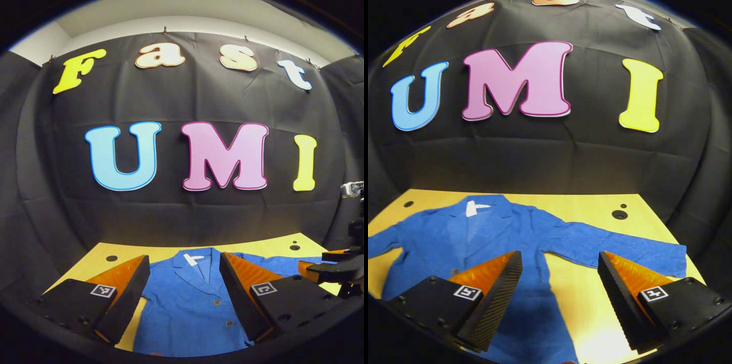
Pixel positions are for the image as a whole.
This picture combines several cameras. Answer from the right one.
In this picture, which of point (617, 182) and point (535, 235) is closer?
point (535, 235)

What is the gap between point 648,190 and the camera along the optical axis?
0.61 meters

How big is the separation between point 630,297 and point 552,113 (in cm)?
50.5

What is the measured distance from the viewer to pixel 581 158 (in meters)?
0.54

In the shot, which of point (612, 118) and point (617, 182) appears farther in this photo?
point (617, 182)

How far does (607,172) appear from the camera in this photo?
1.857 ft

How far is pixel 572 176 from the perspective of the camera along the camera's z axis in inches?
22.66

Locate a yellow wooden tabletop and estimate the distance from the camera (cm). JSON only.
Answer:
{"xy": [587, 207], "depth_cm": 52.1}

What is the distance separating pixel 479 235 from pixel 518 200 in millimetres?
225

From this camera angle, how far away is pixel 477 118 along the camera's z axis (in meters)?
0.46

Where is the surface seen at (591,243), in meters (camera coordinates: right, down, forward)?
(0.102, 0.172, 0.363)

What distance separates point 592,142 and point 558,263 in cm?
41.9

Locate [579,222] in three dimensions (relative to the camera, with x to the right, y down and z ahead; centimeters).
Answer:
(8.3, 13.0, 43.3)

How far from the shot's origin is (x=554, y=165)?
21.74 inches

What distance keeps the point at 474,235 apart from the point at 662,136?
2.395 feet

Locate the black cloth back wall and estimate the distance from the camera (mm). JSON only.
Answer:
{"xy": [547, 162], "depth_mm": 545}

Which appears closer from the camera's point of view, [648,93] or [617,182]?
[648,93]

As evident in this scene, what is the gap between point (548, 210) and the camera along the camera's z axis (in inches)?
19.88

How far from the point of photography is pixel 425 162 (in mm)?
533
